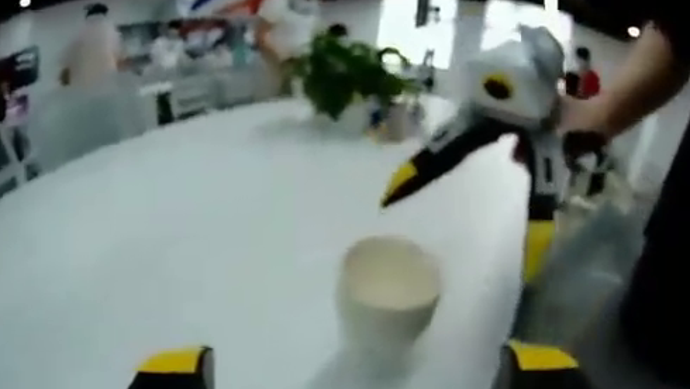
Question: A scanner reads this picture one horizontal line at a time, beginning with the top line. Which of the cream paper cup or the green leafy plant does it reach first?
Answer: the green leafy plant

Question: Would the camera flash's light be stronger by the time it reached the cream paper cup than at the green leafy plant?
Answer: yes

